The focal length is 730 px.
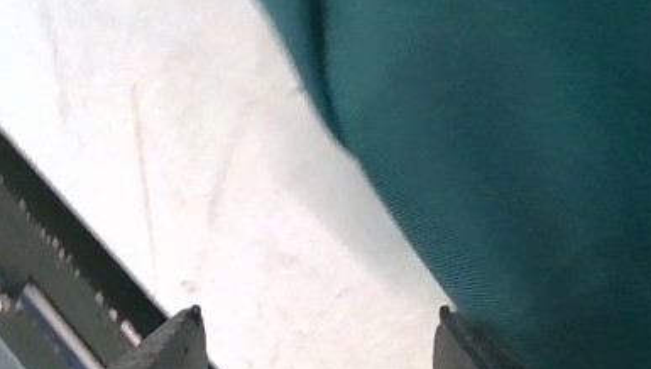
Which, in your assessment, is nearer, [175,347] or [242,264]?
[175,347]

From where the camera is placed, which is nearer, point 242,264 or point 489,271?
point 489,271

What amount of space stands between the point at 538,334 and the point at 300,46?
7.1 cm

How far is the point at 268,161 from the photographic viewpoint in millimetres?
169

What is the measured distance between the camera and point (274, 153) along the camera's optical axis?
16.5 centimetres

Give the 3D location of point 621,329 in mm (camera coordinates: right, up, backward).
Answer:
(50, -24, -120)

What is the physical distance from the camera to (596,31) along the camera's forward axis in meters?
0.105

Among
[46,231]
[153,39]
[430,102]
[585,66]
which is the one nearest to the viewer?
[585,66]

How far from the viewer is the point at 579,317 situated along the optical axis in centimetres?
12.5

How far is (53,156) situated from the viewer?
0.246 meters

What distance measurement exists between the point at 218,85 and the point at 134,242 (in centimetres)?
8.2

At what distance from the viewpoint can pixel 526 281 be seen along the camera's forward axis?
5.15 inches

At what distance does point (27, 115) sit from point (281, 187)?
0.120 m

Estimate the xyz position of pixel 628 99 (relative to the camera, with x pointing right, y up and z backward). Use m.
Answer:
(0.044, 0.012, -0.106)

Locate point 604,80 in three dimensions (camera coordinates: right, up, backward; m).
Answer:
(0.041, 0.015, -0.108)

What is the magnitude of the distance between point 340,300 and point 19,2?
131mm

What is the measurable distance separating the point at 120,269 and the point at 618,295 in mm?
177

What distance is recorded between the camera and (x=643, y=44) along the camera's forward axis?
0.101 m

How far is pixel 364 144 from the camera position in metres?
0.144

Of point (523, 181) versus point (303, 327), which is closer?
point (523, 181)

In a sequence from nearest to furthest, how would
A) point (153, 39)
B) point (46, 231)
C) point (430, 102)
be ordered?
point (430, 102)
point (153, 39)
point (46, 231)

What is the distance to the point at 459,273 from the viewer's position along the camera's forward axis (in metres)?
0.141
